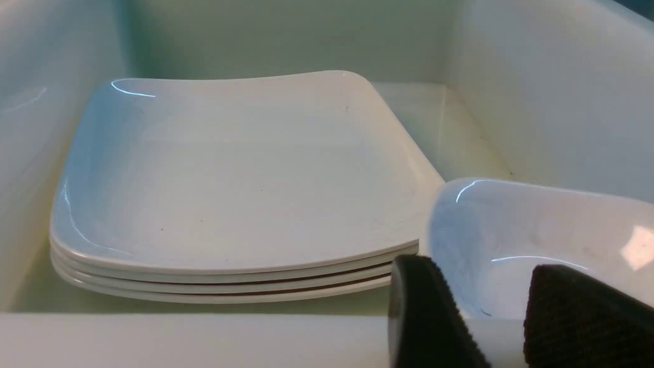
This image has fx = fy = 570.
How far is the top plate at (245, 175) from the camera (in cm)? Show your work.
True span ≈ 23.3 cm
Opposite edges: (60, 180), (432, 166)
Span in pixels = √((432 − 60)² + (180 − 166)²) = 372 px
Distance from the camera = focal length × true span / span in pixels = 570 × 23.3 / 372 = 35.7 cm
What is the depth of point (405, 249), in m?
0.305
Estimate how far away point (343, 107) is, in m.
0.460
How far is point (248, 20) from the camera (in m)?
0.551
